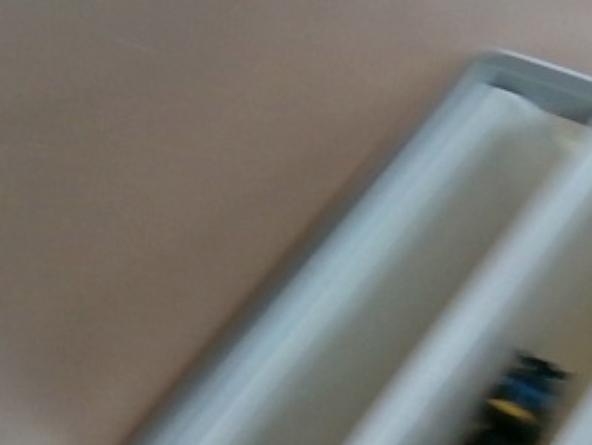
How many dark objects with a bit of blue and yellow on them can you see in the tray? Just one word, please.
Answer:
One
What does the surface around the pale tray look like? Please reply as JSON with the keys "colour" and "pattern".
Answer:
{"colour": "brown", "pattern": "plain"}
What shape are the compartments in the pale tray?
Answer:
They are long and narrow, like straight channels.
What distance is there between the surface at (586, 15) and the spot at (541, 410), in centimeters? Roughly is fine. Just the number.
Answer:
25
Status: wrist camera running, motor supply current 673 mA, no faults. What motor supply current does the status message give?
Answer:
673 mA
